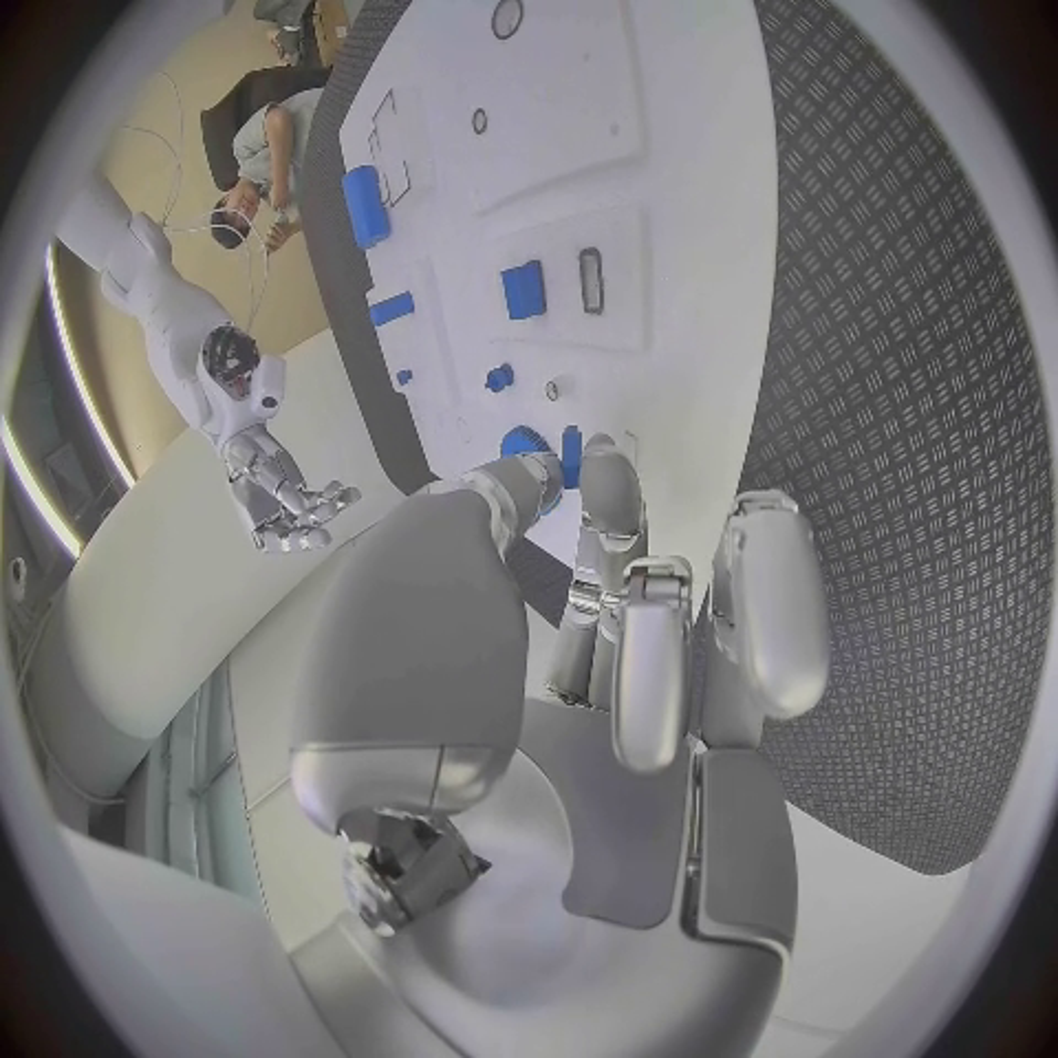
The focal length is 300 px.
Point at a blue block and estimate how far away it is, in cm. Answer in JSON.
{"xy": [523, 287], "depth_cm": 12.6}
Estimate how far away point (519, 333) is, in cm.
16.6
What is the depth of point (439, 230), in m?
0.164
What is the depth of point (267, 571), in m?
1.103
